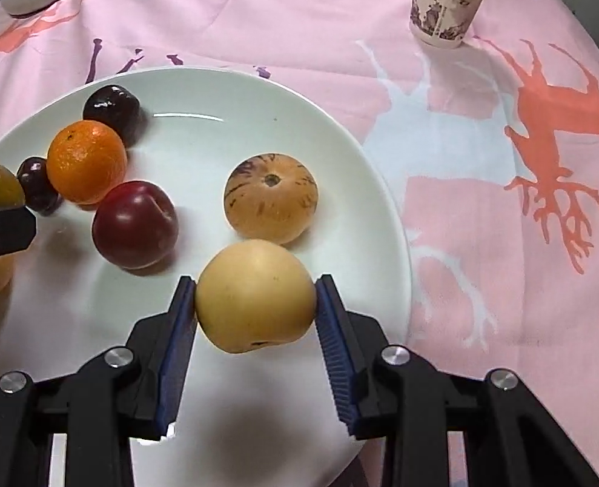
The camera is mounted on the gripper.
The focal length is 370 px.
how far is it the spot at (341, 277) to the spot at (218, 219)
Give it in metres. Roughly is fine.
around 0.07 m
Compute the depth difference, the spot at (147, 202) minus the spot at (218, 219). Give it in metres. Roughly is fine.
around -0.04 m
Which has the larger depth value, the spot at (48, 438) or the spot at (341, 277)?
the spot at (341, 277)
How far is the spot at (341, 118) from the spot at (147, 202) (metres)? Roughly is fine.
around 0.13 m
